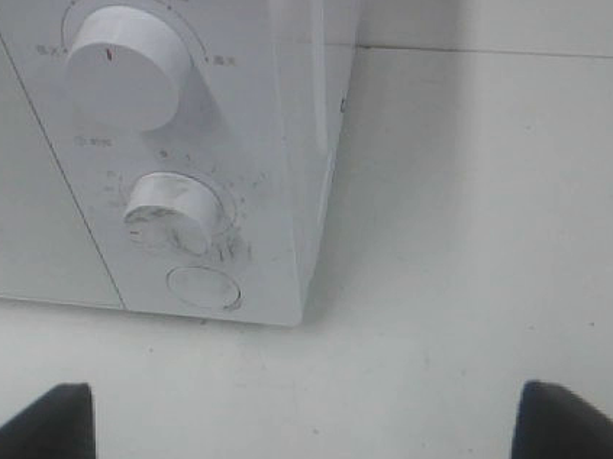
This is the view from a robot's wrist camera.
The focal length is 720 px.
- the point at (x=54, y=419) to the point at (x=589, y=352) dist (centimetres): 32.4
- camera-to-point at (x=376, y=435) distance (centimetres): 34.5
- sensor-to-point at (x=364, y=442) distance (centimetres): 34.3
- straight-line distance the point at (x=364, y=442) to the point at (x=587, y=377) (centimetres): 11.6
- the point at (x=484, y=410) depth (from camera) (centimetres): 35.0
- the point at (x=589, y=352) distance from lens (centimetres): 36.8
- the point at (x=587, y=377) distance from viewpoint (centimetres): 35.9
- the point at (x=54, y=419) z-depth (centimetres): 10.0
